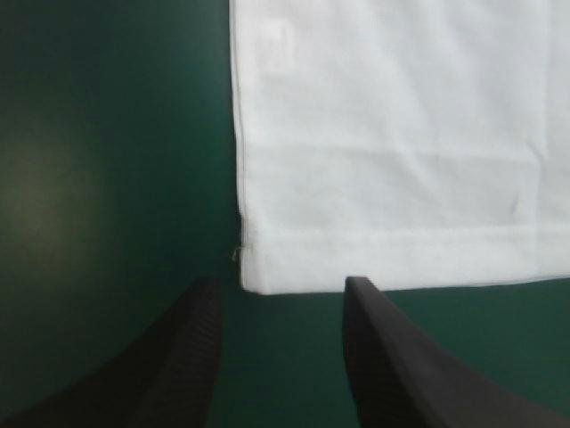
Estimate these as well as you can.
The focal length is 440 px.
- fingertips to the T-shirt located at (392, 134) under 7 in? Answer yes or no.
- Yes.
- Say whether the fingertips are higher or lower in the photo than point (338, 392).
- Higher.
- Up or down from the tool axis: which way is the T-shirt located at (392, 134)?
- Up.
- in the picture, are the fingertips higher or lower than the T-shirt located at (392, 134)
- Lower.
